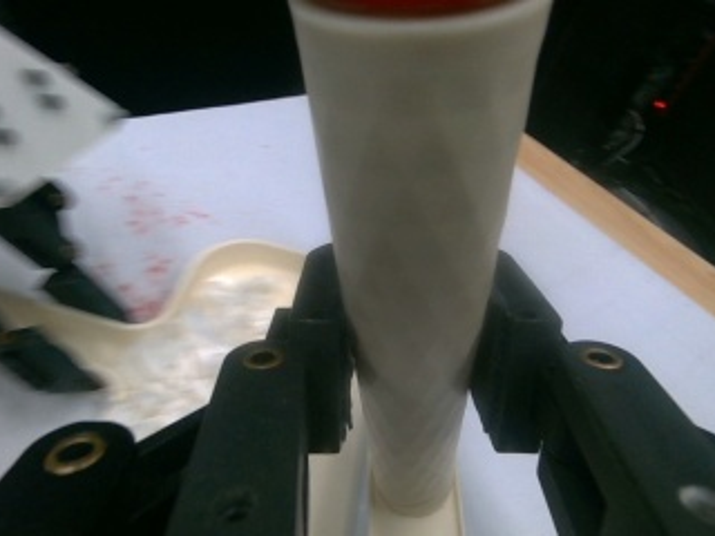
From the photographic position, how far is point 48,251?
0.20 metres

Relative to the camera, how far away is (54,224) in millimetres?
206

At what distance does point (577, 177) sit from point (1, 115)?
469 mm

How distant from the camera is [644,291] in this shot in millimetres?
341

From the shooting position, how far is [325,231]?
32.3 cm

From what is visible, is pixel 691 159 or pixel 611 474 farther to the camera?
pixel 691 159

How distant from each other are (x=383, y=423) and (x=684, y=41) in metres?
1.89

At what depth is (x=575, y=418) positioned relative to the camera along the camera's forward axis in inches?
2.52

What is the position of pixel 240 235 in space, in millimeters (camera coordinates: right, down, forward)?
(-73, -20, 303)

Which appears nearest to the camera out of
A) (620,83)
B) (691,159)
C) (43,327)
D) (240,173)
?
(43,327)

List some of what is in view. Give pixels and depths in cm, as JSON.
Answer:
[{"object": "cream red-tipped brush handle", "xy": [418, 224], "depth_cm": 6.1}]

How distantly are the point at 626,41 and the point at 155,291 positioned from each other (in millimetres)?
1418

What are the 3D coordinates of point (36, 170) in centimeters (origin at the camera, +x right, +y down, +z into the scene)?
(-8.8, -2.7, 13.3)

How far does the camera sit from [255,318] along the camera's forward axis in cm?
25.4

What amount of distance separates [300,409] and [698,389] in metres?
0.31

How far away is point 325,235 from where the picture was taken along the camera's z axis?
0.32m

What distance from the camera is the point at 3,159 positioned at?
12.5 centimetres

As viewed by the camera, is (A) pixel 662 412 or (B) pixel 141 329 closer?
(A) pixel 662 412
